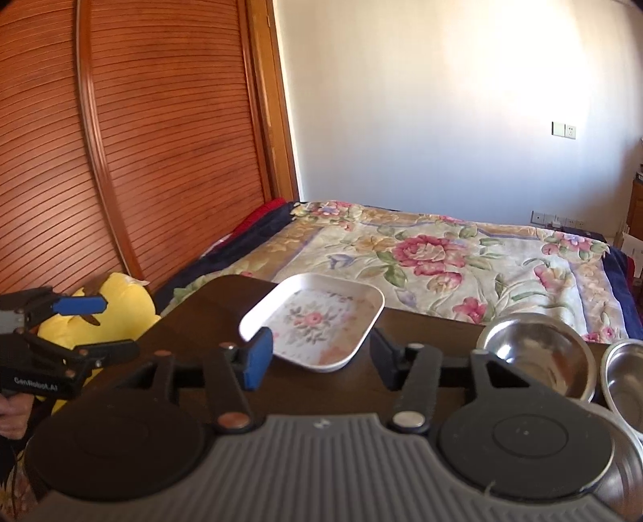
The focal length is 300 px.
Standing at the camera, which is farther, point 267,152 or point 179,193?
point 267,152

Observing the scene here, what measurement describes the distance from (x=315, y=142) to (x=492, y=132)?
4.043 ft

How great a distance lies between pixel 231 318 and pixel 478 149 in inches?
68.71

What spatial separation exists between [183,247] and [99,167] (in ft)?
1.316

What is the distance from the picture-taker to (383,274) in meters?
0.885

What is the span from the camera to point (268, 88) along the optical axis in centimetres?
179.0

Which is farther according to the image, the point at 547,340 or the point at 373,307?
the point at 373,307

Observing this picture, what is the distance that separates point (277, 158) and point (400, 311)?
1.918 metres

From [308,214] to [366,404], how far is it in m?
1.097

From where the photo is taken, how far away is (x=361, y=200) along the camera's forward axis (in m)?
2.107

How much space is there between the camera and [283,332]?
13.31 inches

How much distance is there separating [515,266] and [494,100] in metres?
1.147

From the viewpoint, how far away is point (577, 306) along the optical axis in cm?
61.4

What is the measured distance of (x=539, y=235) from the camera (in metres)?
0.946

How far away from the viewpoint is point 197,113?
845 mm

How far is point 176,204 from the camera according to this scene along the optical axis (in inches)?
33.98

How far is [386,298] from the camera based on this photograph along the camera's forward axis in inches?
31.02

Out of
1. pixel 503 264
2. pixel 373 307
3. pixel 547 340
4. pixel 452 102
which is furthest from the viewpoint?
pixel 452 102

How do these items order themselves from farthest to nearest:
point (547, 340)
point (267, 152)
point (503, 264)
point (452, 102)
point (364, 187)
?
1. point (364, 187)
2. point (452, 102)
3. point (267, 152)
4. point (503, 264)
5. point (547, 340)

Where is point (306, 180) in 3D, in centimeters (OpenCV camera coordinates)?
(-13.7, -64.8, 224.8)

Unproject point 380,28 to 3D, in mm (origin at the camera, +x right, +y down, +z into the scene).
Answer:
(354, -1488, 1419)

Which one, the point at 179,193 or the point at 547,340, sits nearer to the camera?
the point at 547,340

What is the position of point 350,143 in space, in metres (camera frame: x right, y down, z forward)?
(0.179, -0.831, 1.936)
